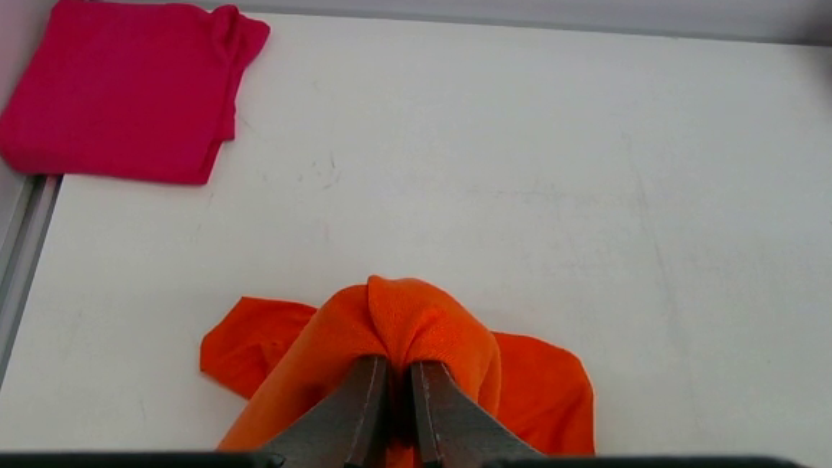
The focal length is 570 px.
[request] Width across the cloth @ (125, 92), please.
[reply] Somewhere near 21.5 cm.
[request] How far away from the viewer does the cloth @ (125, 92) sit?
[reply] Maybe 57.2 cm.
